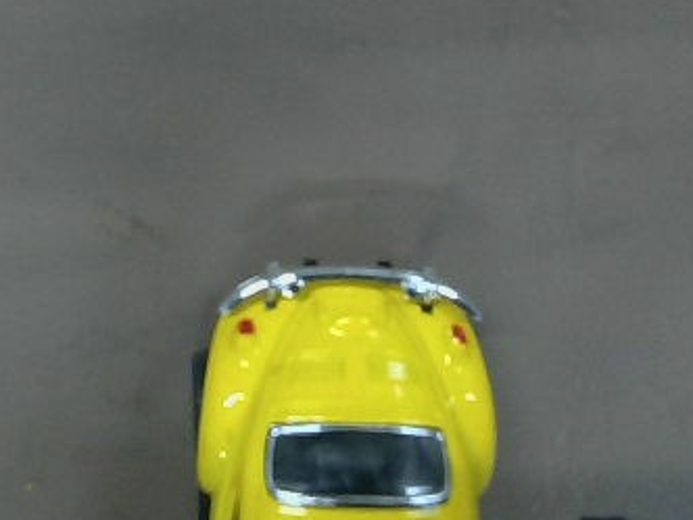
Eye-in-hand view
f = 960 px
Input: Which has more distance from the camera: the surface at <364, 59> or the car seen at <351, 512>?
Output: the surface at <364, 59>
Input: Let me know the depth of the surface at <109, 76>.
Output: 15.4 centimetres
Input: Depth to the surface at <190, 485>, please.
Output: 17.4 centimetres
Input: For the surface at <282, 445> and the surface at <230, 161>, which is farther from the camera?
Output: the surface at <230, 161>
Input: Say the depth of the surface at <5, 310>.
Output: 16.2 centimetres
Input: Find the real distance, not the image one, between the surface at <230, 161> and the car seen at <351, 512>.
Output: 6.0 centimetres
